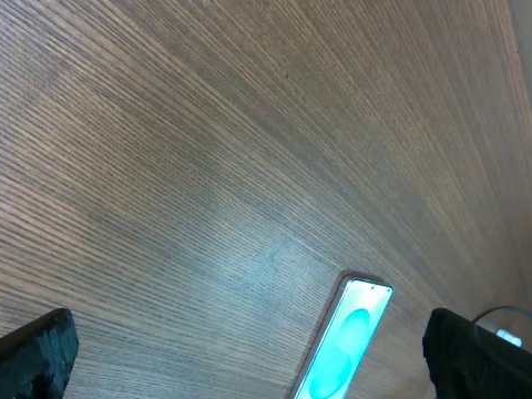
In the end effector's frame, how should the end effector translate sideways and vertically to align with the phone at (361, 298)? right 0.094 m, down 0.140 m
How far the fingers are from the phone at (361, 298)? around 0.239 m
